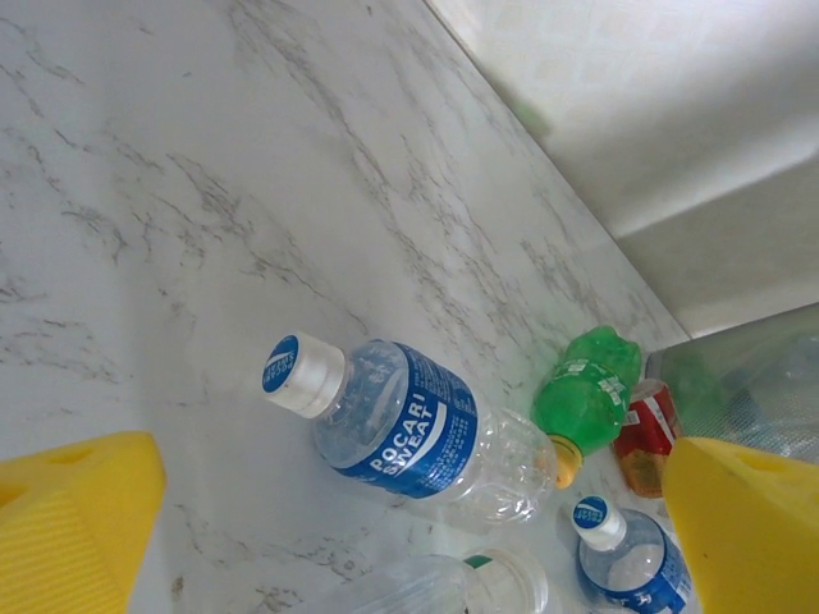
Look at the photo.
If the photo were rotated a quarter turn clockwise, would the green bottle at pixel (581, 406) end up nearer the bottom or top?
=> bottom
For an arm entering from the right edge of the camera's view, which of the blue-labelled bottle at pixel (402, 427) or the yellow cap at pixel (570, 457) is first in line?
=> the yellow cap
Of the yellow cap at pixel (570, 457) or the blue-labelled bottle at pixel (402, 427), which one would someone be wrong to call the one on the right in this photo?
=> the blue-labelled bottle
